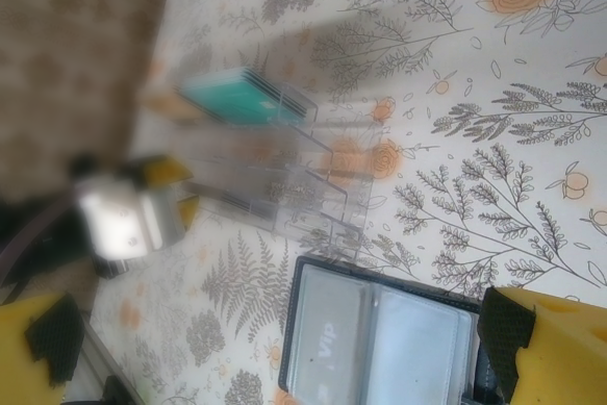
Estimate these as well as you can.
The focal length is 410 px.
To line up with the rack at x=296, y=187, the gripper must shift right.
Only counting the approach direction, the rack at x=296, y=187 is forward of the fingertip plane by 0.245 m.
